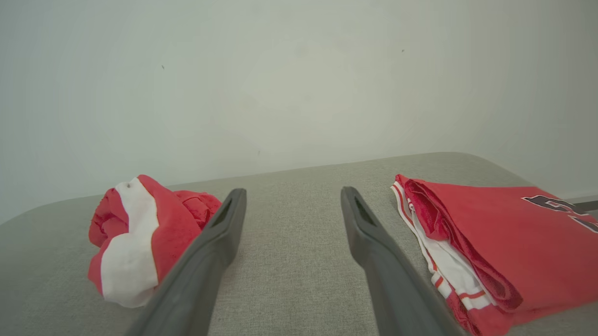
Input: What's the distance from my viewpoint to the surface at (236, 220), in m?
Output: 0.092 m
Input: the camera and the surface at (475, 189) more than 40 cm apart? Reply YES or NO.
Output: NO
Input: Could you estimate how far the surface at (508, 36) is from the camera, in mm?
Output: 535 mm
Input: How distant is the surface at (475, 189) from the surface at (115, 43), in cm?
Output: 78.4 cm
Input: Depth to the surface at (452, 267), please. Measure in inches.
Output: 8.1 in
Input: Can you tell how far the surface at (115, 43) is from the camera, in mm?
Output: 572 mm
